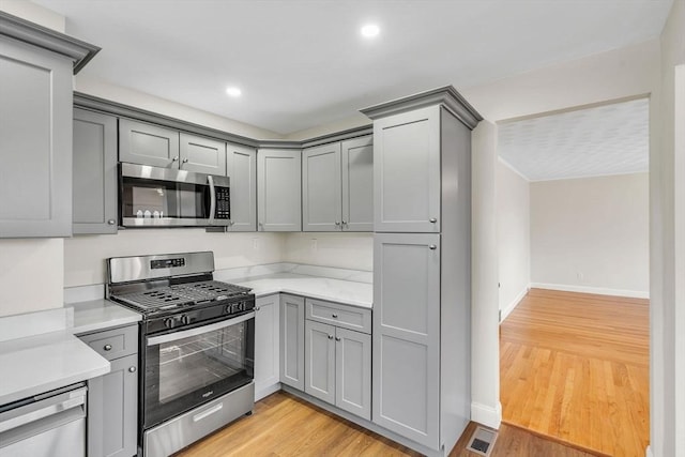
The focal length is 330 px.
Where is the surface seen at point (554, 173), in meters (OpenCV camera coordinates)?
(4.28, -1.10, 6.68)

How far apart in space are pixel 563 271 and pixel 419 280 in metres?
6.98

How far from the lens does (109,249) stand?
248 centimetres

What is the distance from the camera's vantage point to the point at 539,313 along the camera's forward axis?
5.73 m

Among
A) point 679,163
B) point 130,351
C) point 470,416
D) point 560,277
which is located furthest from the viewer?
point 560,277

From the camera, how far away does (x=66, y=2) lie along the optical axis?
167 cm

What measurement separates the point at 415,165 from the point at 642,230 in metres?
7.21

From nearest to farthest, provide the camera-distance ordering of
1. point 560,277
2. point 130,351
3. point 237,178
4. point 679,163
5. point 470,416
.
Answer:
point 679,163 → point 130,351 → point 470,416 → point 237,178 → point 560,277

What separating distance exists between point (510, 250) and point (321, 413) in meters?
4.60

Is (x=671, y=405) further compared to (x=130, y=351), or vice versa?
(x=130, y=351)

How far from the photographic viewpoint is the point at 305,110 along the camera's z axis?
315cm

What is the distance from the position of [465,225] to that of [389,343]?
1003 millimetres

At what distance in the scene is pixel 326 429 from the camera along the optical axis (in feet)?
8.04

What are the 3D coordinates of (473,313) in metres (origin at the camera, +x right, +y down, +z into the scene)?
(1.01, 0.65, 2.55)

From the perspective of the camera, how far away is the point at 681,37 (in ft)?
4.89

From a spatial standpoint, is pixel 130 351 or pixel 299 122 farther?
pixel 299 122

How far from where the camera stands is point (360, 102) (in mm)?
2936

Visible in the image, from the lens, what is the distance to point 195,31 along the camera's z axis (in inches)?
74.3

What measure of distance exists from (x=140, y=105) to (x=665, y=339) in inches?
151

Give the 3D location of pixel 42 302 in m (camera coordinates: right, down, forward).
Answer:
(-1.60, 0.39, 1.77)

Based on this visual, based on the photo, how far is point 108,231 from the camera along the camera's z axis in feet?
7.32

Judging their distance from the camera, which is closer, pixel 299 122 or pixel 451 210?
pixel 451 210

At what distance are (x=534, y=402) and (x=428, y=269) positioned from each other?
1.78 m
